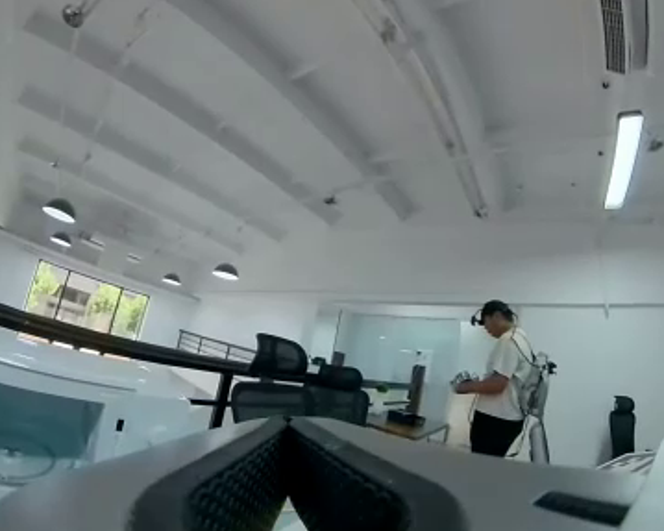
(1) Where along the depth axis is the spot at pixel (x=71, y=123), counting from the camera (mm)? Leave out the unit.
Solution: 2768
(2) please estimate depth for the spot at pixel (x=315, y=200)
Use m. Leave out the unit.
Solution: 4.542
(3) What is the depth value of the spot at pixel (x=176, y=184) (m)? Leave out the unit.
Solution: 4.126
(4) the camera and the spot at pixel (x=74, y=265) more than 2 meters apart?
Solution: Yes.
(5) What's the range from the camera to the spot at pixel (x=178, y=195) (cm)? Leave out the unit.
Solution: 458.9
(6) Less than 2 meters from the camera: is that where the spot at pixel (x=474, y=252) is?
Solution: No.
